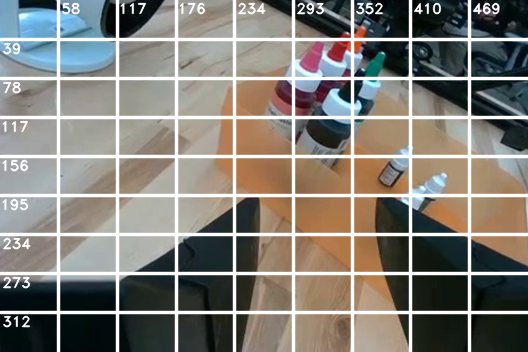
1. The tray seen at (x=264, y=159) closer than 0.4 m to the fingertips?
Yep.
